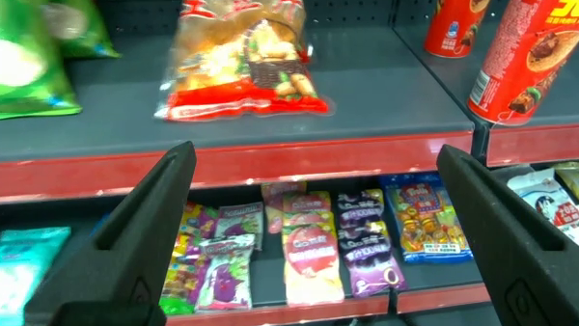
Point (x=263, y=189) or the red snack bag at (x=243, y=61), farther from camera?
point (x=263, y=189)

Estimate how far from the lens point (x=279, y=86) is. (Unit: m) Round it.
about 0.34 metres

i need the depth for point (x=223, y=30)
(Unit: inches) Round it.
about 14 inches

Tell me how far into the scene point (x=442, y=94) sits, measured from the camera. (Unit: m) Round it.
about 0.38 metres

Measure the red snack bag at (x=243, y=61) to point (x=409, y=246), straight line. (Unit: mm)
about 518 millimetres

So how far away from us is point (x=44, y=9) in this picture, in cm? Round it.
about 39 centimetres

